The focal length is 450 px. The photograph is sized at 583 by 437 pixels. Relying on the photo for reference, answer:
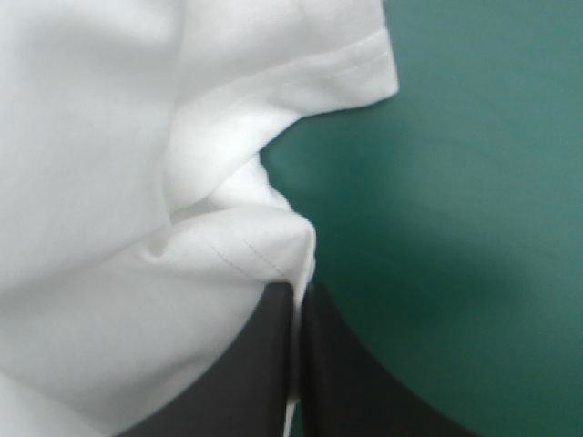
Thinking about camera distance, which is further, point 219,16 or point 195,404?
point 219,16

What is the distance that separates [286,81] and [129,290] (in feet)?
0.242

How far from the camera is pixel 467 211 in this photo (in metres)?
0.129

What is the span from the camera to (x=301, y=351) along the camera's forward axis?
0.352 ft

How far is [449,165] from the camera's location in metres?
0.127

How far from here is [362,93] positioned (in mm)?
126

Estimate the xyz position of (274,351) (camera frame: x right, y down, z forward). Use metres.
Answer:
(-0.003, 0.029, 0.085)

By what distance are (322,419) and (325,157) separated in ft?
0.258

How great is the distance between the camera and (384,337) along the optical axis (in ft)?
0.450

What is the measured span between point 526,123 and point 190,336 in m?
0.110

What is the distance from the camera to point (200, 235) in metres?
0.126

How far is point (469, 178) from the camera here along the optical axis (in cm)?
12.7

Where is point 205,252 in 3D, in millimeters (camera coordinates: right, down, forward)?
(-24, 15, 125)

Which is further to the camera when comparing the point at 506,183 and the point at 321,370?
the point at 506,183

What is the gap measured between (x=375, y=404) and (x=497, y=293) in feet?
0.260

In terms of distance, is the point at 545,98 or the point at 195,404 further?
the point at 545,98

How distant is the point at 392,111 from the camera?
0.127 m

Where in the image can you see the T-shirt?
[91,137]
